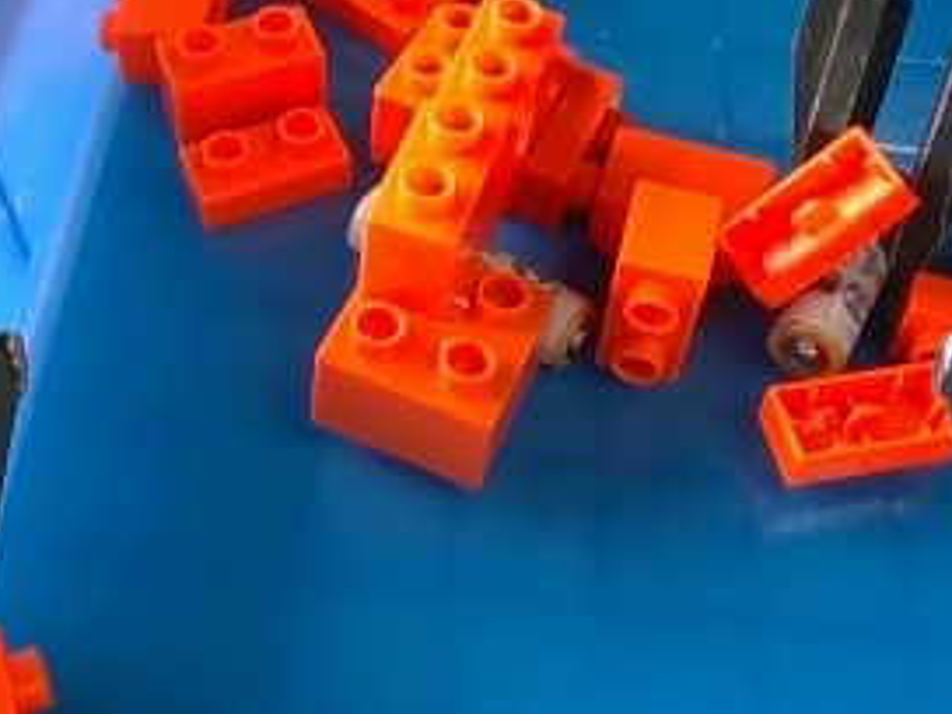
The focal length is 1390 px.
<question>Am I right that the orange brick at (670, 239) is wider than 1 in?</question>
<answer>No.</answer>
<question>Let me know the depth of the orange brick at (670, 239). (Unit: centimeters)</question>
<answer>Maybe 22.0 cm.</answer>
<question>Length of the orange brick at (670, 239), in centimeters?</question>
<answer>Looks like 3.4 cm.</answer>
